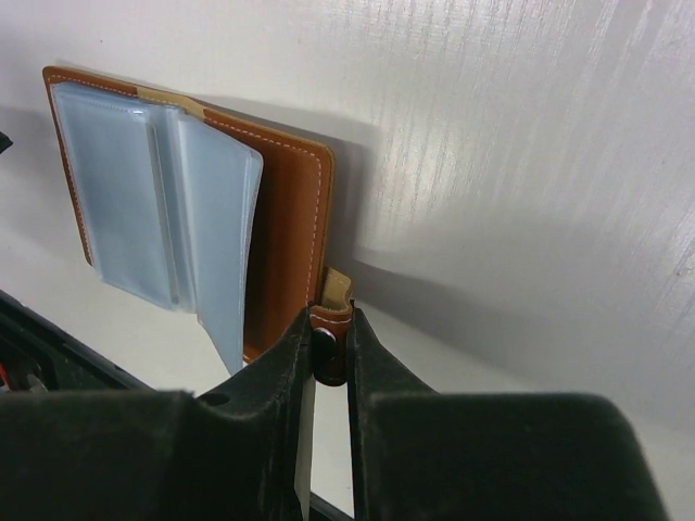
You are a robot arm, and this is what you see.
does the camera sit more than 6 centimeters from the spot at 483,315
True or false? True
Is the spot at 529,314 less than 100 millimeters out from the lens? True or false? False
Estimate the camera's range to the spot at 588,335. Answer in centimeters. Somewhere near 12.4 centimeters.
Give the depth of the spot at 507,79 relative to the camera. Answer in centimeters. Somewhere near 10.8 centimeters.
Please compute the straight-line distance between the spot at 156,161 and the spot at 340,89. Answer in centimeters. ~7.9 centimeters
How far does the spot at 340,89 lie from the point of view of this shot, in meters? Estimated at 0.131 meters.
